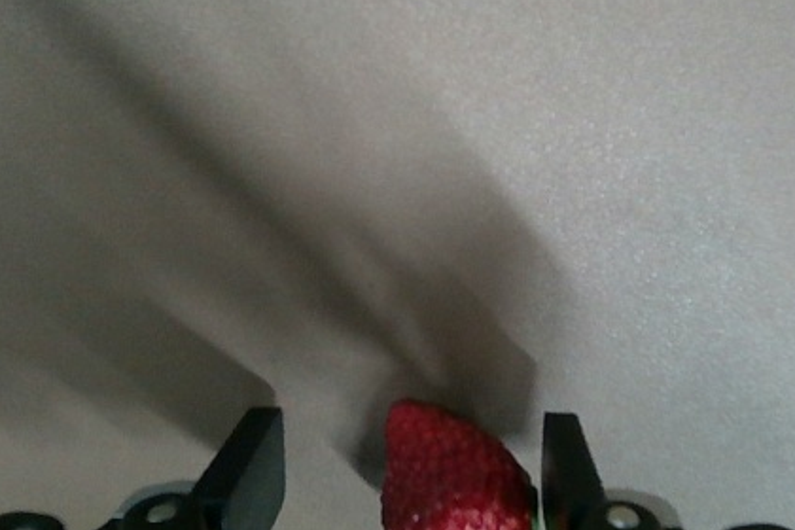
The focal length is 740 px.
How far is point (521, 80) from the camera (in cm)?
13.9
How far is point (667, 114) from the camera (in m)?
0.144
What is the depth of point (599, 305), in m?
0.154
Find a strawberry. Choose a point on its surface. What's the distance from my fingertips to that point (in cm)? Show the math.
Where the fingertips would meet: at (412, 474), depth ≈ 16.4 cm
Strawberry: at (459, 500), depth ≈ 13.4 cm
Ahead = object depth − fingertip depth = 13.4 − 16.4 = -3.0 cm
Right of the fingertips ≈ 1.0 cm
Down from the fingertips ≈ -0.7 cm
Distance = √(ahead² + right² + down²) = √((-3.0)² + 1.0² + (-0.7)²) = 3.2 cm
